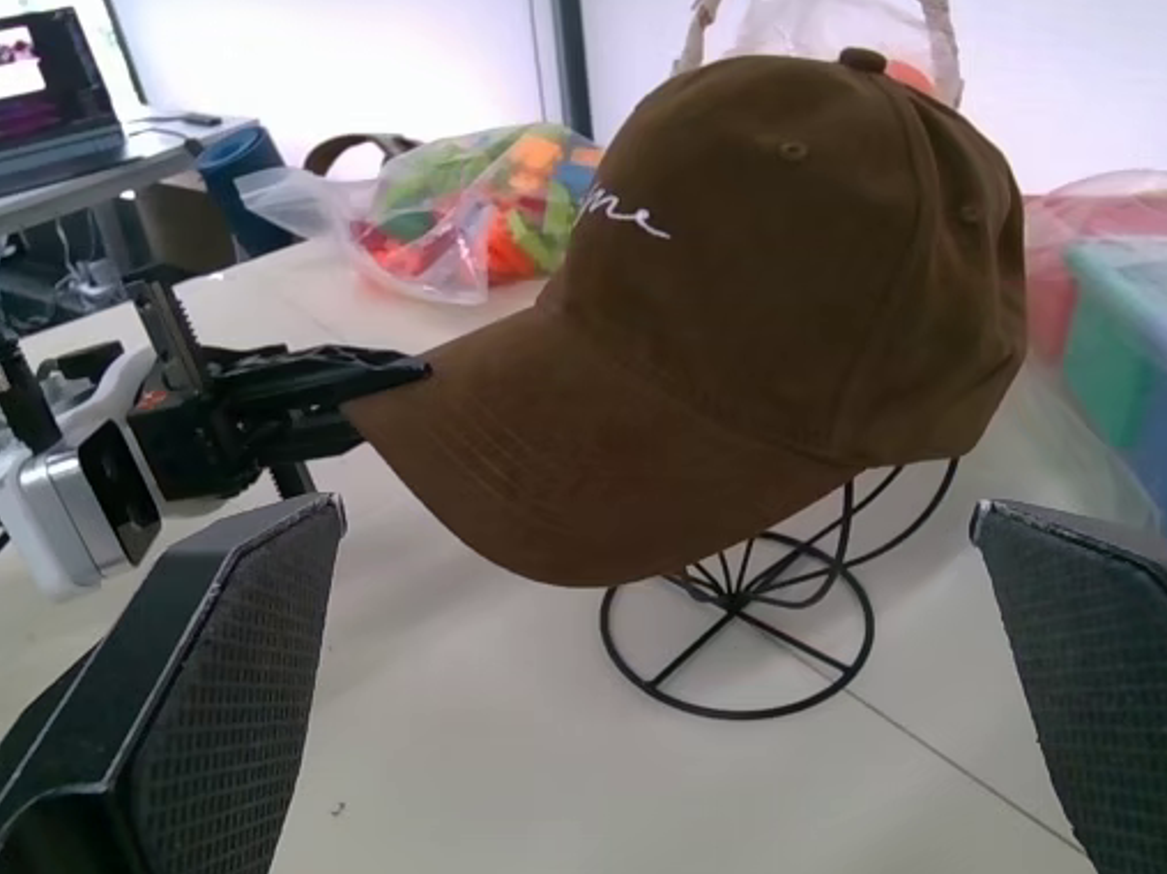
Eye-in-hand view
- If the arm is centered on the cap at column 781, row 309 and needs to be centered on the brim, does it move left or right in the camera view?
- left
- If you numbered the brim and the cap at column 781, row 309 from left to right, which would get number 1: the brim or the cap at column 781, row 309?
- the brim
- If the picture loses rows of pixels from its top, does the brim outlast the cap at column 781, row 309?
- yes
